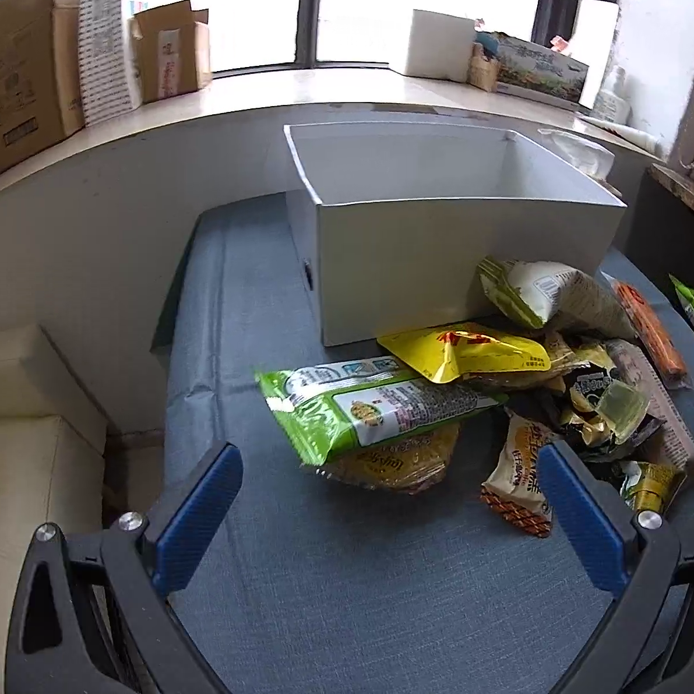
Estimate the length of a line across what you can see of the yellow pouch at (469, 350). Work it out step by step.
Actual span ≈ 8.3 cm
Edge pixels: (400, 359), (537, 343)
Apparent span = sqrt((537 - 400)^2 + (359 - 343)^2) = 138 px
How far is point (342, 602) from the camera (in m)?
0.156
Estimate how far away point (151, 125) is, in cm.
32.0
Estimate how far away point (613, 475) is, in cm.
21.7
